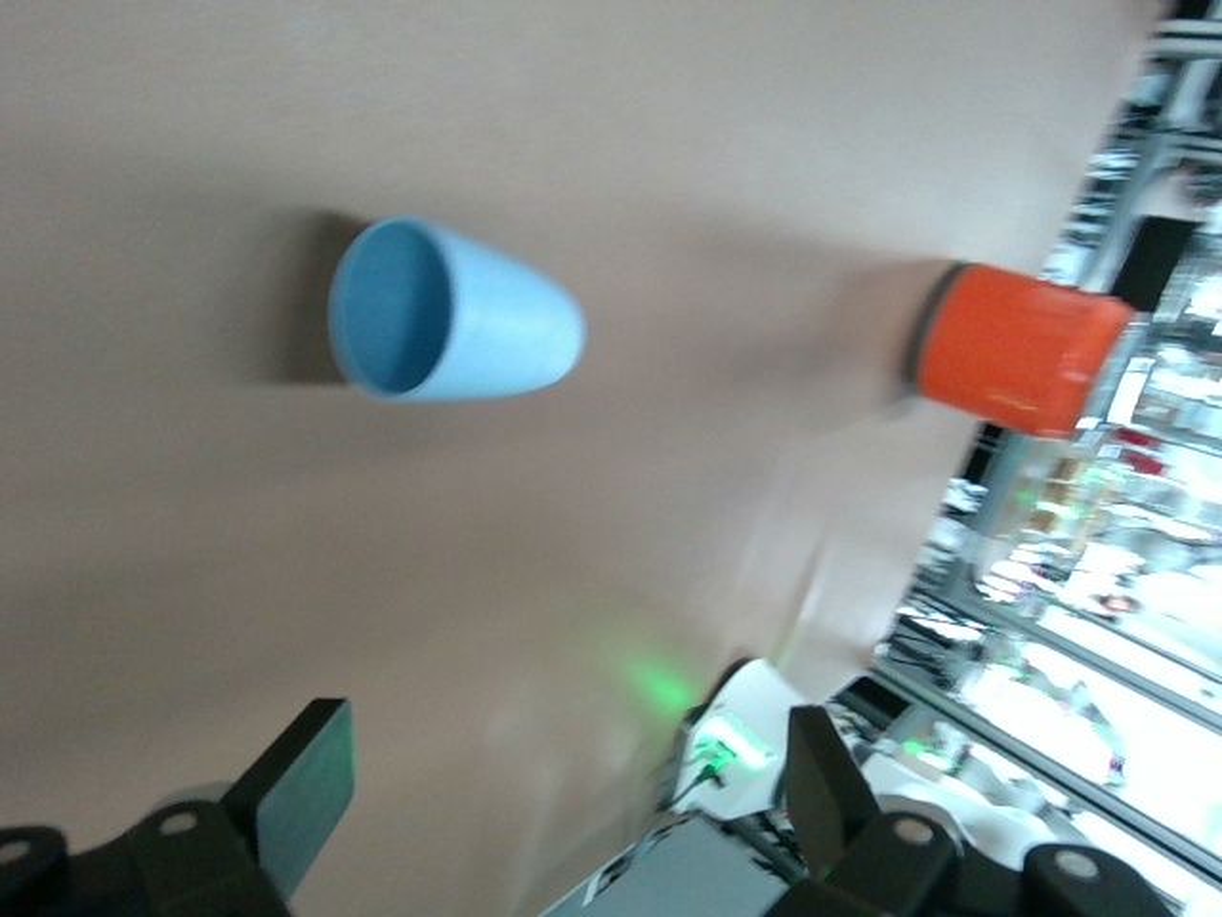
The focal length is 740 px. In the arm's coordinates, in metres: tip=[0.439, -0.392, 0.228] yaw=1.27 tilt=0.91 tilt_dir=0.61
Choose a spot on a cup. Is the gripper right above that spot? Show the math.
Cup: at (461, 348)
Where the gripper would land: (179, 401)
Error right in the picture: about 0.088 m
Error up in the picture: about 0.017 m
Picture right, in the arm's axes = (cos(yaw), sin(yaw)) = (cos(1.27), sin(1.27)) = (0.296, 0.955)
Picture up, in the arm's axes = (-sin(yaw), cos(yaw)) = (-0.955, 0.296)
Move = error right * picture right + error up * picture up = 0.088 * (0.296, 0.955) + 0.017 * (-0.955, 0.296) = (0.010, 0.089) m
Target = tip + move = (0.439, -0.392) + (0.010, 0.089) = (0.449, -0.303) m
Length of the move = sqrt(0.010^2 + 0.089^2) = 0.090 m
Lined up (within 0.02 m)? 0.090 >= 0.02, so no
